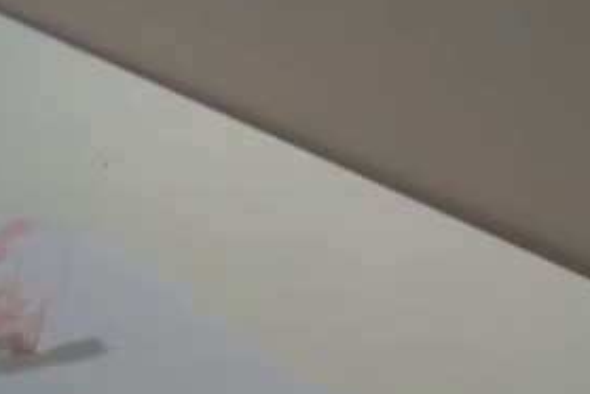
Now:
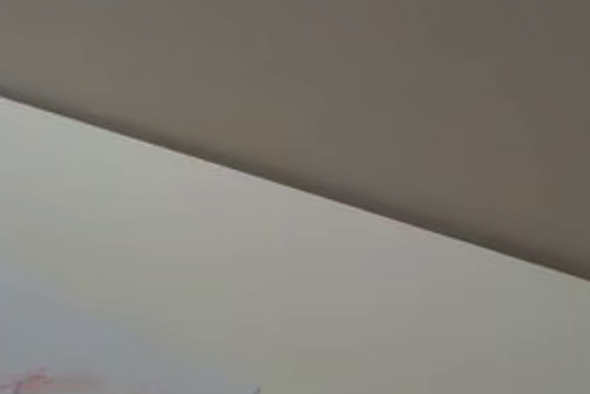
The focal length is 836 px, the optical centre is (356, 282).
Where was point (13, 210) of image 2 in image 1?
[245, 257]
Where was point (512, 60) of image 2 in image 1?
out of view
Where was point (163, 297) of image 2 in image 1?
out of view
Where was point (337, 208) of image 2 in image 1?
out of view
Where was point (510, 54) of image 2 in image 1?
out of view
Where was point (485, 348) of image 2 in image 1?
out of view
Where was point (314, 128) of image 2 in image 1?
out of view
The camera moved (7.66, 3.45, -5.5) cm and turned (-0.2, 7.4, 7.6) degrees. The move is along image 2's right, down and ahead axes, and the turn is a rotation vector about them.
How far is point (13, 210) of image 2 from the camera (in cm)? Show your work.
In image 1: (245, 257)
Lens distortion: small
Without the rotation = (245, 257) rotated by (0.2, -7.4, -7.6) degrees = (130, 276)
Parallax in x = 130 − 13 = 117 px
Pixels from centre = 130 − 356 = -226 px
Depth = (focal length × move right − pixels from centre × move ahead) / parallax = (836 × 7.66 − (-226) × (-5.5)) / 117 = (6403.76 − 1243) / 117 = 5160.76 / 117 = 44.1 cm
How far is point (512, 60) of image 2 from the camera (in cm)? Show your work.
In image 1: out of view, so can't triangulate
Depth by eye ≈ 37.1 cm
